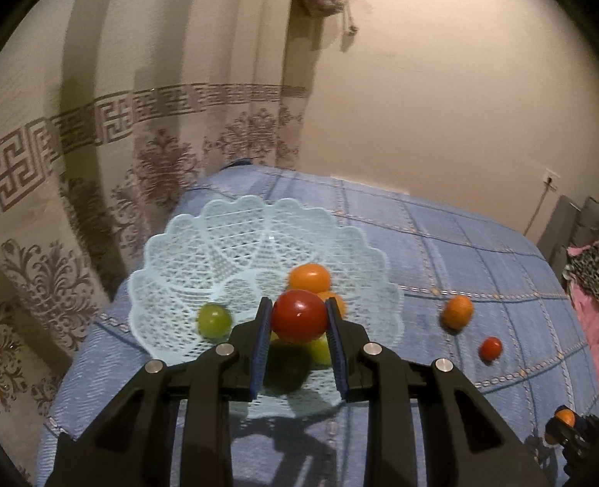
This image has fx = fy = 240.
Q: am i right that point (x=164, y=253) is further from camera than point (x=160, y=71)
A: no
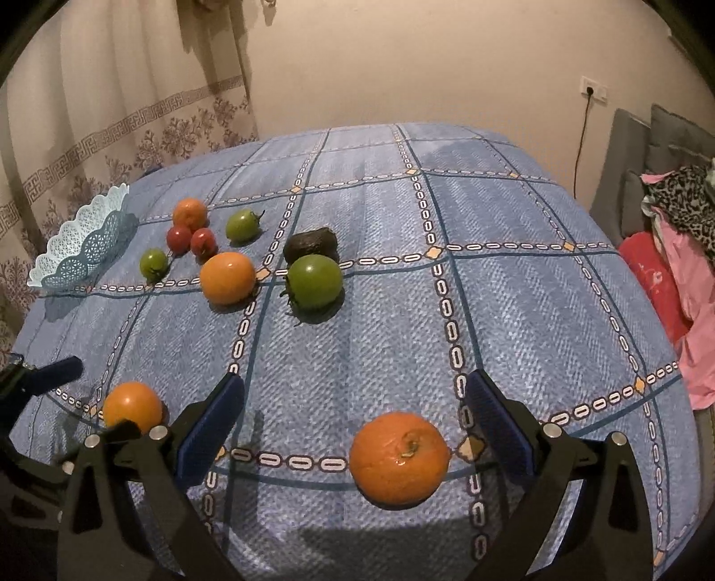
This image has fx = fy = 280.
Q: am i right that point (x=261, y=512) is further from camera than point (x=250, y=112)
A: no
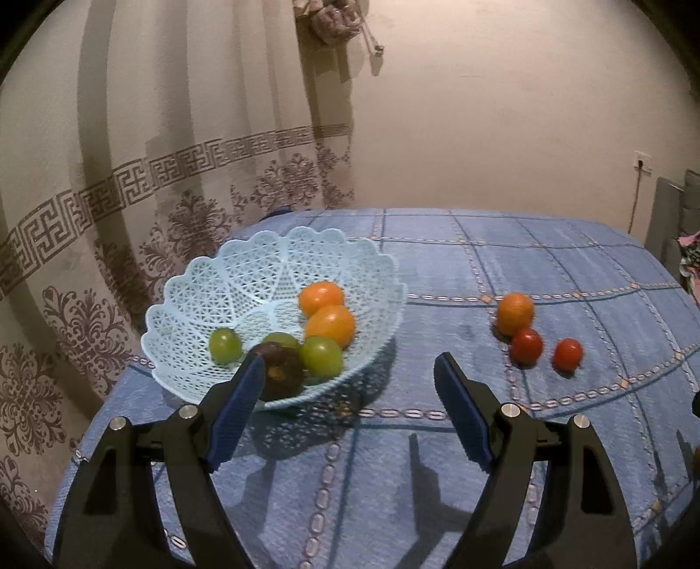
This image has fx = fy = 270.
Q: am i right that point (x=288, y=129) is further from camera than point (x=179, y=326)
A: yes
